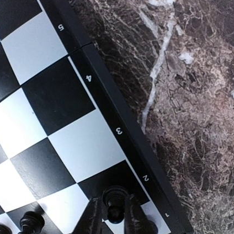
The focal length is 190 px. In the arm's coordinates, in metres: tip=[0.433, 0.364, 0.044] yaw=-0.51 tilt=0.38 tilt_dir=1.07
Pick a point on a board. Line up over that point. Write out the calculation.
Board: pixel (51, 103)
Going straight down, the gripper lands at: (113, 204)
Offset right in the image ≈ -0.033 m
Offset up in the image ≈ 0.055 m
Image right, in the arm's axes = (cos(yaw), sin(yaw)) = (cos(-0.51), sin(-0.51)) = (0.873, -0.488)
Image up, in the arm's axes = (-sin(yaw), cos(yaw)) = (0.488, 0.873)
Move = offset right × image right + offset up × image up = -0.033 × (0.873, -0.488) + 0.055 × (0.488, 0.873) = (-0.002, 0.064) m
Goal = tip + move = (0.433, 0.364) + (-0.002, 0.064) = (0.431, 0.428) m
Length of the move = √((-0.002)² + 0.064²) = 0.064 m
Already lined up (within 0.02 m)? 0.064 ≥ 0.02, so no
